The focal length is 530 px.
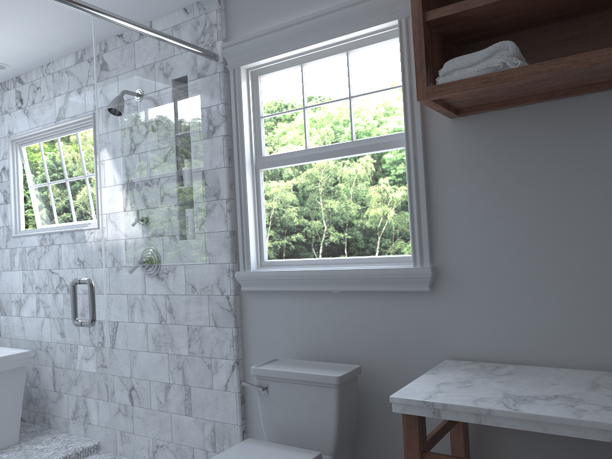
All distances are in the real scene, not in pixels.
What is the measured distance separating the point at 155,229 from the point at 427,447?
4203 mm

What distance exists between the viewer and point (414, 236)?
215cm

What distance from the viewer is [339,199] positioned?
1491 cm

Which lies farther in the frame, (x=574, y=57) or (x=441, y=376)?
(x=441, y=376)

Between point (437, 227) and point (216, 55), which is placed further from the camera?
point (216, 55)

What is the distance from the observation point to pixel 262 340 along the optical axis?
2.61 m

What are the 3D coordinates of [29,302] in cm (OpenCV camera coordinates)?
(-265, 70, 509)

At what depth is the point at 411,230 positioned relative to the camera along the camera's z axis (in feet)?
7.06

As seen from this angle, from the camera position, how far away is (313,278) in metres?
2.39

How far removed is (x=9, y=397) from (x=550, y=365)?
4.26m

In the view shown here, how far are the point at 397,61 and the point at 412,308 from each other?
14.3m

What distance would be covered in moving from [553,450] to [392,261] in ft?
2.98

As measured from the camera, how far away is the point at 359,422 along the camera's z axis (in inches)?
91.2

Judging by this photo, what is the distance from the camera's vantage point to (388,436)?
2242 mm

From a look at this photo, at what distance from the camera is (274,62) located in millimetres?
2585

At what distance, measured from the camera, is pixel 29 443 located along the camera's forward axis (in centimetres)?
436

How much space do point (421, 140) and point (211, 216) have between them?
12.8ft

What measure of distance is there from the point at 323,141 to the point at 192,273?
10654mm

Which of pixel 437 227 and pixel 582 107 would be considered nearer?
pixel 582 107

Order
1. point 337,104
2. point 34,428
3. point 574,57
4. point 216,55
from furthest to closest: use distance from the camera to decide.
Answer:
point 337,104 → point 34,428 → point 216,55 → point 574,57

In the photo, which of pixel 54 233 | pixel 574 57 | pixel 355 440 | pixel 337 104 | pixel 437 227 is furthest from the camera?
pixel 337 104

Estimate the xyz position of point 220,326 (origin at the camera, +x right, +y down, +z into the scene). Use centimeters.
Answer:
(-84, 95, 521)

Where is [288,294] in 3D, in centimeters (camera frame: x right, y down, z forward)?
(-8, 31, 252)
